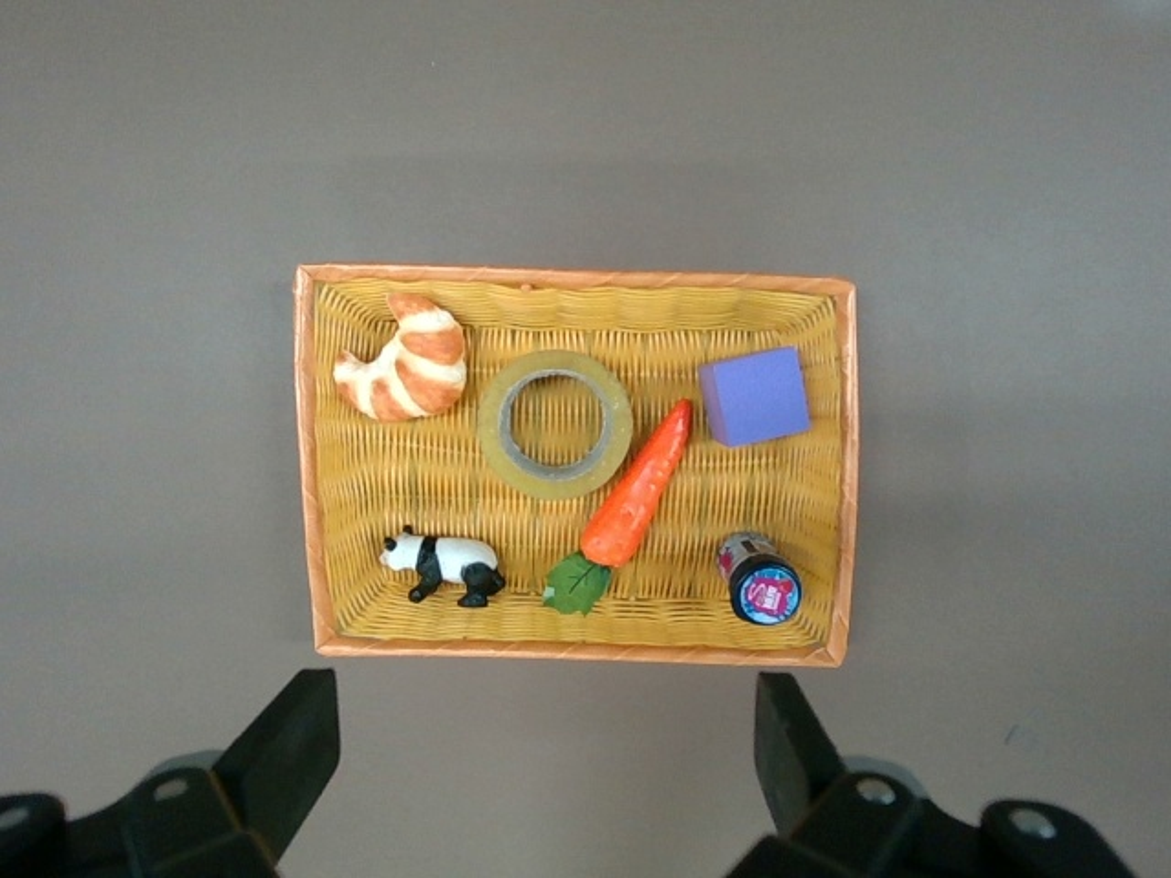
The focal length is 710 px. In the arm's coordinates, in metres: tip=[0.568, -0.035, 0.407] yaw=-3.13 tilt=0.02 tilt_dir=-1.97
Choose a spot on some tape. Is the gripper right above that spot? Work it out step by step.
Tape: pixel (546, 483)
Spot straight below the gripper: (575, 495)
Offset right in the picture ~ -0.021 m
Offset up in the picture ~ 0.009 m
Picture right, in the arm's axes = (cos(yaw), sin(yaw)) = (cos(-3.13), sin(-3.13)) = (-1.000, -0.012)
Picture up, in the arm's axes = (-sin(yaw), cos(yaw)) = (0.012, -1.000)
Move = offset right * picture right + offset up * picture up = -0.021 * (-1.000, -0.012) + 0.009 * (0.012, -1.000) = (0.021, -0.009) m
New position = tip + move = (0.568, -0.035) + (0.021, -0.009) = (0.589, -0.044) m
Distance to move = sqrt(0.021**2 + (-0.009)**2) = 0.023 m
Lined up (within 0.02 m)? 0.023 >= 0.02, so no
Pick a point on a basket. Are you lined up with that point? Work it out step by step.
Basket: pixel (376, 480)
Spot straight below the gripper: (575, 495)
Offset right in the picture ~ -0.160 m
Offset up in the picture ~ 0.009 m
Picture right, in the arm's axes = (cos(yaw), sin(yaw)) = (cos(-3.13), sin(-3.13)) = (-1.000, -0.012)
Picture up, in the arm's axes = (-sin(yaw), cos(yaw)) = (0.012, -1.000)
Move = offset right * picture right + offset up * picture up = -0.160 * (-1.000, -0.012) + 0.009 * (0.012, -1.000) = (0.160, -0.007) m
New position = tip + move = (0.568, -0.035) + (0.160, -0.007) = (0.728, -0.042) m
Distance to move = sqrt(0.160**2 + (-0.007)**2) = 0.160 m
Lined up (within 0.02 m)? 0.160 >= 0.02, so no
